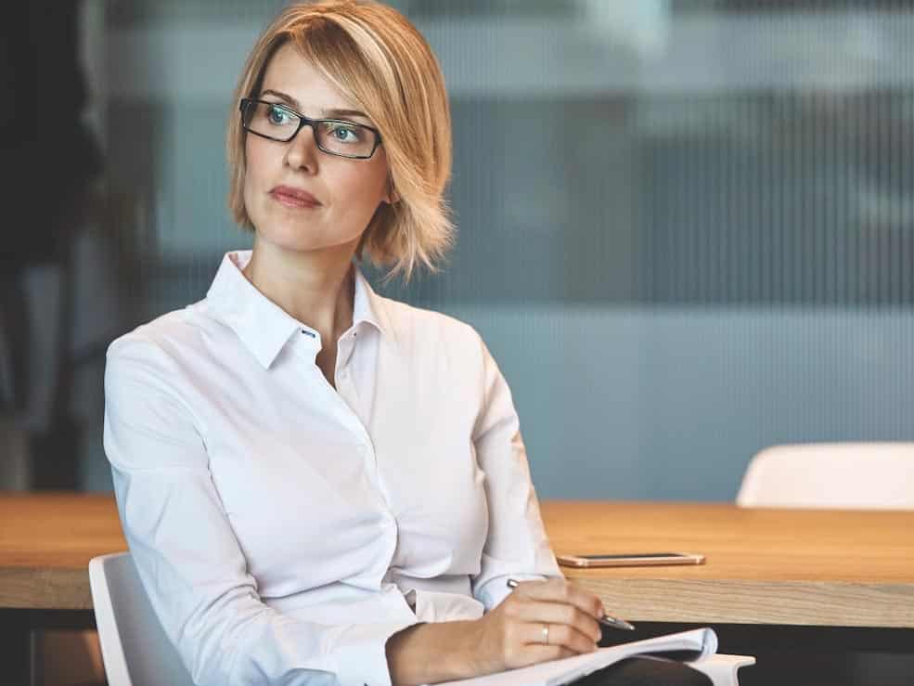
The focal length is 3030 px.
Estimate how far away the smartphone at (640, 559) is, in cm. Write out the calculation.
Opposite edges: (558, 562), (705, 559)
Physical span across the view ≈ 13.1 cm
Span in pixels = sqrt((705 - 558)^2 + (562 - 559)^2) = 147 px
Distance = focal length * physical span / span in pixels = 3030 * 13.1 / 147 = 270.0 cm
